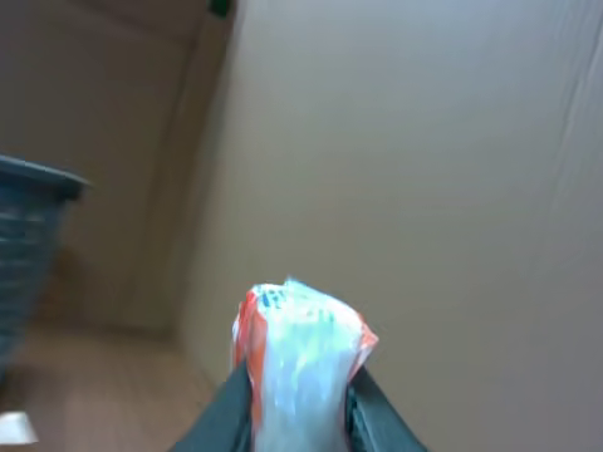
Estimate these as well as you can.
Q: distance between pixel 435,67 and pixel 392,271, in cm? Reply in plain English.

Measured point to point, pixel 435,67 and pixel 392,271 are 20.1 cm apart.

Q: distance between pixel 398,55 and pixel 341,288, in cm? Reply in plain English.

Measured point to point, pixel 398,55 and pixel 341,288 are 26.0 cm apart.

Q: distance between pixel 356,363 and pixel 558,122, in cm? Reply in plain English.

Measured point to point, pixel 356,363 and pixel 558,122 are 27.8 cm apart.

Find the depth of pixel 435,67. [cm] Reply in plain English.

The distance between the lens and pixel 435,67 is 38.9 cm.

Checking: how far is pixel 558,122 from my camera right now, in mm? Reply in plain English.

Pixel 558,122 is at a depth of 276 mm.

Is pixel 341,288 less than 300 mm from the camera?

No.

